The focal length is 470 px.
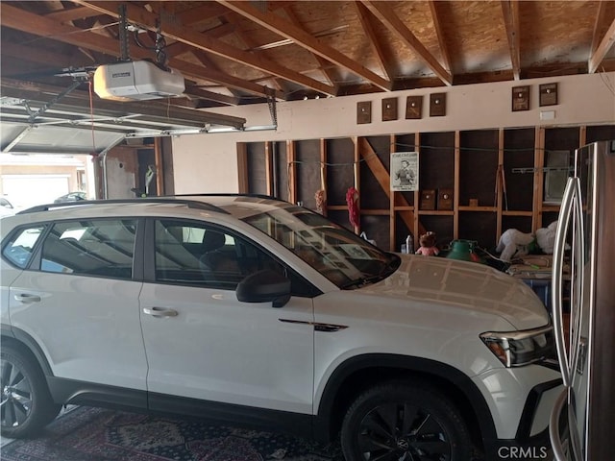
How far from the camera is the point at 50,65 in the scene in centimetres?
461

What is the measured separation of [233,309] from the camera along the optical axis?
8.15ft

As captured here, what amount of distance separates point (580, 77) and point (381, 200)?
114 inches

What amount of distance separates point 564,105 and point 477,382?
469 cm

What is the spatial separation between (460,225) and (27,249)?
518 centimetres

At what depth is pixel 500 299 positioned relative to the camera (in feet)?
7.82

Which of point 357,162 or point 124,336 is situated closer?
point 124,336

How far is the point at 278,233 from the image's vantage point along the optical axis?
2729 millimetres

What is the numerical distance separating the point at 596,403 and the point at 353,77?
5925 millimetres

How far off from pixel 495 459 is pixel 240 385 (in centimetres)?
129

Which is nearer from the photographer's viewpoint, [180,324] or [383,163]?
[180,324]

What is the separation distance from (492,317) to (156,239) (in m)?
1.89

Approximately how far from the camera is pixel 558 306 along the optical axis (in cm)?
161

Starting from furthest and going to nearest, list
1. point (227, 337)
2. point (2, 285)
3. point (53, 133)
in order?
point (53, 133) → point (2, 285) → point (227, 337)

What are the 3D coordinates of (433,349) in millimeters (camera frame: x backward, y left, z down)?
(-2154, -582, 546)

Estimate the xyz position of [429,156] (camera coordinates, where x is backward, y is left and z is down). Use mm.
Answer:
(-6492, -1686, -1033)

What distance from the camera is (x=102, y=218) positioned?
9.56ft

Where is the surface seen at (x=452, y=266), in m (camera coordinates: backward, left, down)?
(-3.02, -0.93, 0.23)

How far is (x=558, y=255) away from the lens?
1.64 meters

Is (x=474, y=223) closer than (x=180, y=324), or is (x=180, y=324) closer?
(x=180, y=324)

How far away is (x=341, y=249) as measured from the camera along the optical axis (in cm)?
300

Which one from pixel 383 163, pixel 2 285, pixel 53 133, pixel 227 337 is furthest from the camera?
pixel 383 163

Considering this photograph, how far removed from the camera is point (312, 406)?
2.39 meters
